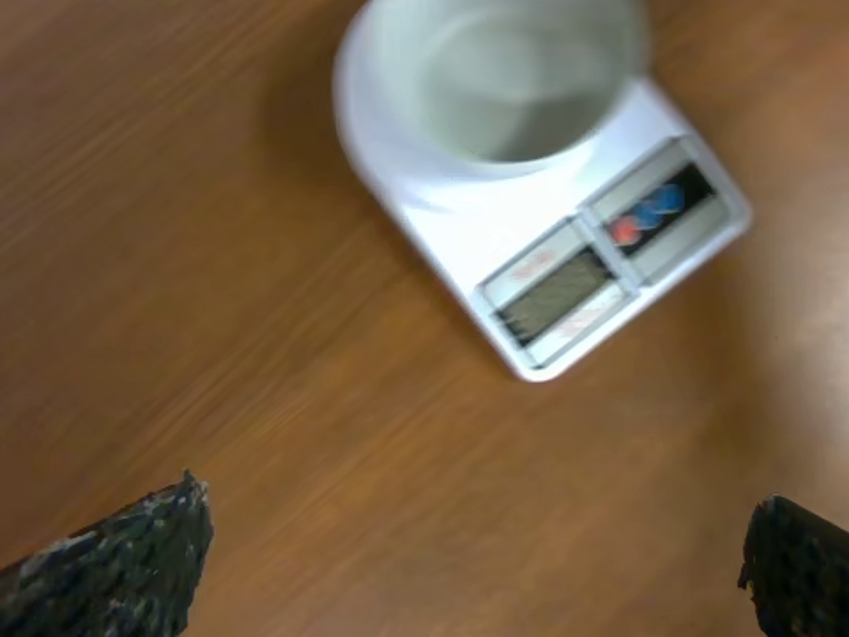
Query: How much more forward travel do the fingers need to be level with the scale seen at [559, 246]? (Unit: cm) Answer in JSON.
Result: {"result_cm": 22.1}
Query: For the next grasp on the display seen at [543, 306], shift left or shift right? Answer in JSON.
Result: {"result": "right"}
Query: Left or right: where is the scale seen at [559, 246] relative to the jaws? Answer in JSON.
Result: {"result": "right"}
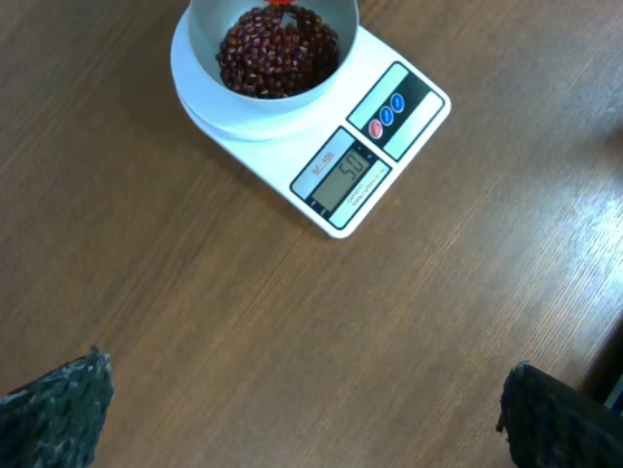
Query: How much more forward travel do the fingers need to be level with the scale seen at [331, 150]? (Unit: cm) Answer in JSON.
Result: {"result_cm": 26.7}
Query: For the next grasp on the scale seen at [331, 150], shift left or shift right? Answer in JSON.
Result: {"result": "right"}
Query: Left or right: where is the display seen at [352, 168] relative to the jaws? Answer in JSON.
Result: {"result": "right"}
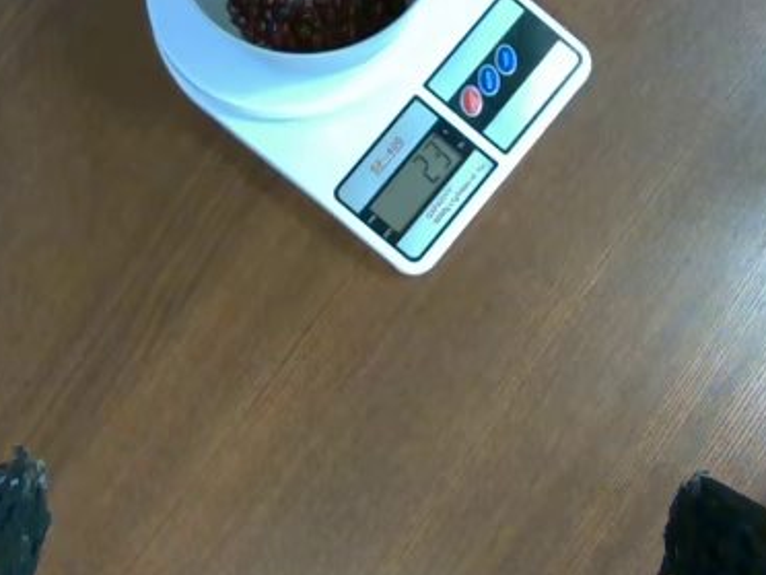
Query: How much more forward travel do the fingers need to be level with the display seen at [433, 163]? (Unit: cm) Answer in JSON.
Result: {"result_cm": 26.0}
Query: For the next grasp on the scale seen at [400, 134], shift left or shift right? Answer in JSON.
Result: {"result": "right"}
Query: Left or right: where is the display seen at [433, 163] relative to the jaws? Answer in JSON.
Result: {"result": "right"}
